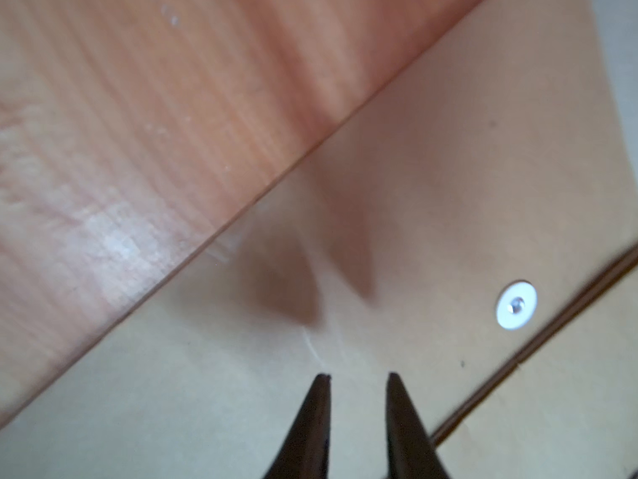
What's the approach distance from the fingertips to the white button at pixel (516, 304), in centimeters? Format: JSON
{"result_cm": 4.8}
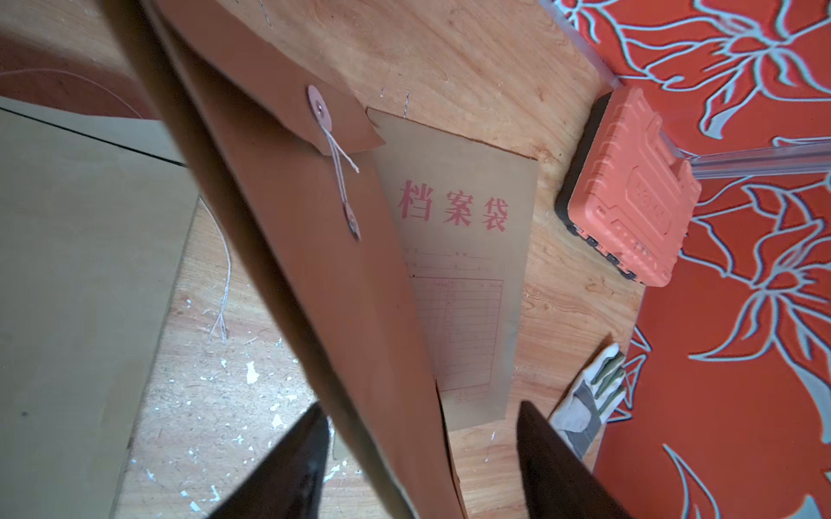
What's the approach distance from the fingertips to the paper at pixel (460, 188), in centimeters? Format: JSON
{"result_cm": 27.1}
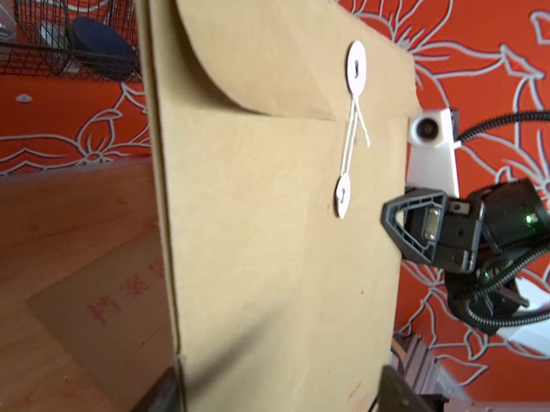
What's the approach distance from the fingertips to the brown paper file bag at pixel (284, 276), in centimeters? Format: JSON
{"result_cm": 4.9}
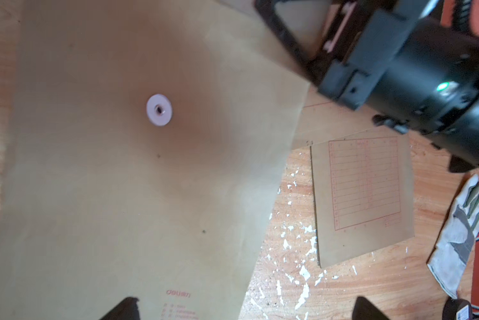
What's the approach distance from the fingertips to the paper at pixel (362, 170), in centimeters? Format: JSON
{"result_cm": 27.9}
